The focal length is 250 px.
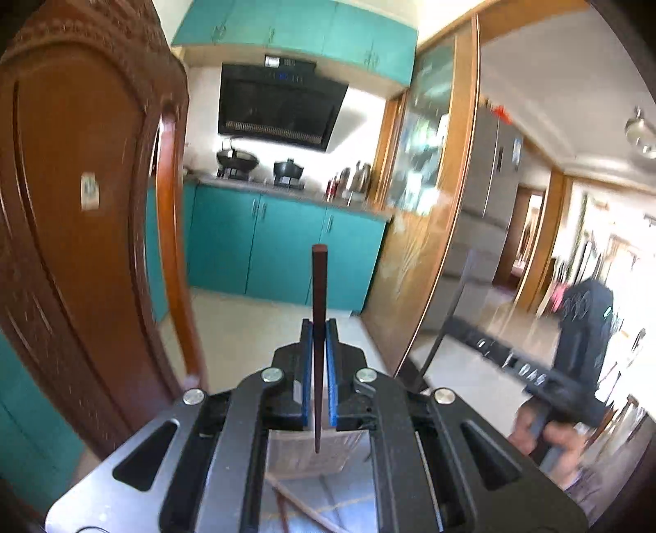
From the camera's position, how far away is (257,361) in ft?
3.830

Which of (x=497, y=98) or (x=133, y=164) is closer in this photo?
(x=133, y=164)

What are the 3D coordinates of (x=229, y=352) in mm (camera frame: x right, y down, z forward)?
(-448, 448, 1171)

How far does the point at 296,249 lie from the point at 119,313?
1.481 m

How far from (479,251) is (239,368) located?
1808 millimetres

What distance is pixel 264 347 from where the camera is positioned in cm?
129.1

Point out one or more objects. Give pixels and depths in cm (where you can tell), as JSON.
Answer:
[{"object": "white slotted basket", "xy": [312, 455]}, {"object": "black range hood", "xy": [279, 107], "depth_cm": 159.0}, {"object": "reddish-brown chopstick", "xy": [319, 295]}]

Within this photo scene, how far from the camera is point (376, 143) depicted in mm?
1997

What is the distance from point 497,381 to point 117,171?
2103mm

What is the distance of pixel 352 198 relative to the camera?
199.5 centimetres

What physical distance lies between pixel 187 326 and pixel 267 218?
1.262 metres

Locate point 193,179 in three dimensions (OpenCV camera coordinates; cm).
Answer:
(-73.6, -50.5, 129.8)

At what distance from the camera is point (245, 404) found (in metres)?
0.063

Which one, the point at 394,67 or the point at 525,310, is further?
the point at 525,310

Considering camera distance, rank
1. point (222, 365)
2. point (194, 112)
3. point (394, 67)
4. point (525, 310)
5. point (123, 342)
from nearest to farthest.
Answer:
1. point (123, 342)
2. point (222, 365)
3. point (394, 67)
4. point (194, 112)
5. point (525, 310)

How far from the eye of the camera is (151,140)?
0.209 meters

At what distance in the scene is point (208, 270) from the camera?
1.603 m

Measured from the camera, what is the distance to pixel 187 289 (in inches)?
14.17
